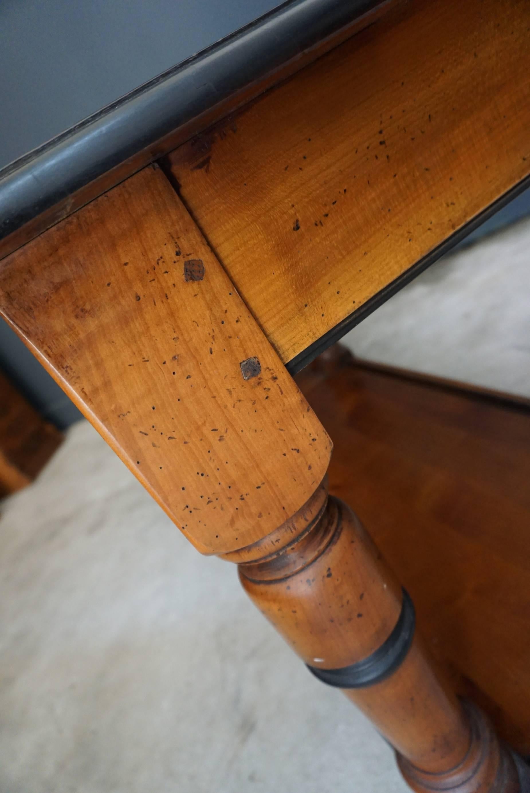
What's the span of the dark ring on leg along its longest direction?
2.8 inches.
